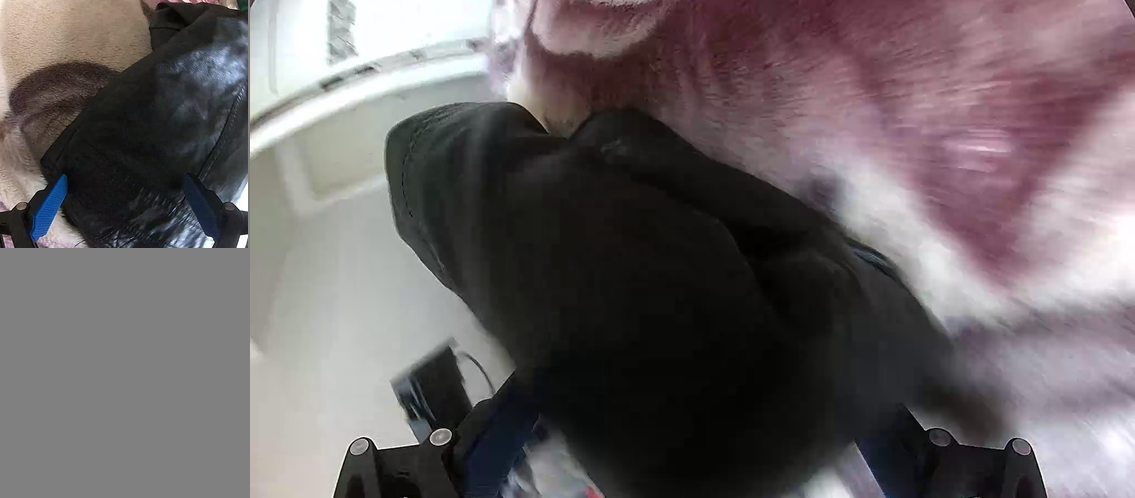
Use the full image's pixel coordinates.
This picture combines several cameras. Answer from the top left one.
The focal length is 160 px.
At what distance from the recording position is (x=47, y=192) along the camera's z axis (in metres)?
0.076

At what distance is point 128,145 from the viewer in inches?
4.50

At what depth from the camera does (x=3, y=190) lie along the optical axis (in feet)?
0.314

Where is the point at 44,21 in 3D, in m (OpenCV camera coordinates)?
(-0.075, -0.099, 0.109)

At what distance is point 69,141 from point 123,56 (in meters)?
0.093

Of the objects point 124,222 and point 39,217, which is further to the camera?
point 124,222

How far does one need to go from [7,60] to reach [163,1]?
21.3cm

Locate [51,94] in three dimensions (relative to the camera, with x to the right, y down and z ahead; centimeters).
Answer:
(-5.8, -2.4, 11.3)

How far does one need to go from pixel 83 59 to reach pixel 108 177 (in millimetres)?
100

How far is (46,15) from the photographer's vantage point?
11.0 cm

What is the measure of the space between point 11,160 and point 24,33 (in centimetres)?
11.2

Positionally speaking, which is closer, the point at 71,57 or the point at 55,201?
the point at 55,201

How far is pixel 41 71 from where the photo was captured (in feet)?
0.361

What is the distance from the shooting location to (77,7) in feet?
0.399

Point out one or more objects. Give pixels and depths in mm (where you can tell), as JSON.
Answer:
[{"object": "black leather garment", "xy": [173, 115]}, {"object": "fleecy blanket", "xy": [46, 33], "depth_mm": 110}]

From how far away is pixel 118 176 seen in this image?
0.362 feet

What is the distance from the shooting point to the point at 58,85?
0.116 m

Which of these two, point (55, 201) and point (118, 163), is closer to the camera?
point (55, 201)
